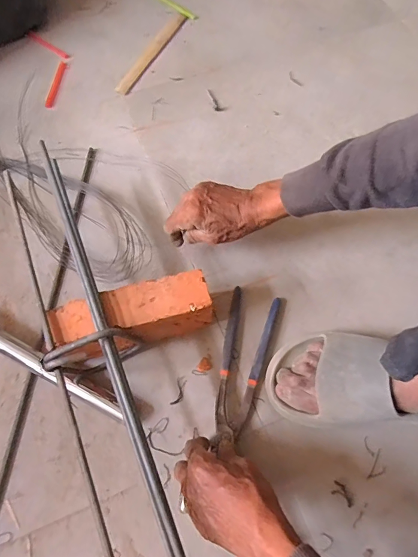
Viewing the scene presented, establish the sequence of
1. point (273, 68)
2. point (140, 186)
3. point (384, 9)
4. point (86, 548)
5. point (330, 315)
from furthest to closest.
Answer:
point (384, 9)
point (273, 68)
point (140, 186)
point (330, 315)
point (86, 548)

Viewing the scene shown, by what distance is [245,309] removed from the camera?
528mm

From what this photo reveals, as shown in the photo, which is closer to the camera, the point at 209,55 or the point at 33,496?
the point at 33,496

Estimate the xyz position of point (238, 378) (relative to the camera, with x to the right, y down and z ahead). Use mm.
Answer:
(39, 133, 496)

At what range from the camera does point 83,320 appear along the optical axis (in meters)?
0.410

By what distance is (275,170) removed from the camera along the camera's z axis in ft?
2.058

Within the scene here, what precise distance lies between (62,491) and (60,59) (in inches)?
27.85

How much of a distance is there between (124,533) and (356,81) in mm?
811

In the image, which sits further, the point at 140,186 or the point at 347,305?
the point at 140,186

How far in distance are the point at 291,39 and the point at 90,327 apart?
26.34 inches

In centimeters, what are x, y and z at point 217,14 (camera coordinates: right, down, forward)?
(1.6, -53.2, 74.6)

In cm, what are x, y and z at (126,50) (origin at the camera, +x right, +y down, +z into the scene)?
(-15.8, -43.4, 70.5)

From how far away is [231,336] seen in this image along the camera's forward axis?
20.18 inches

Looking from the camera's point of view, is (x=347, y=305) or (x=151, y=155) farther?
(x=151, y=155)

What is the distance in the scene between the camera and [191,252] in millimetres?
550

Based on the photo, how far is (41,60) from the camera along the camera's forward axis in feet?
2.221

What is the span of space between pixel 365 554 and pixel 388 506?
59 millimetres

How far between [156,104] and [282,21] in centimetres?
33.0

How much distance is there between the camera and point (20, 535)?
1.367ft

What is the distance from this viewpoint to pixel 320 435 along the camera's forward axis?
46.3cm

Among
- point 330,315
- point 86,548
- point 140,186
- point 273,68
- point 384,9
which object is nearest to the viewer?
point 86,548

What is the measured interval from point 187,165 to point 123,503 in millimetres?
489

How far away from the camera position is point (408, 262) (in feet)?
1.823
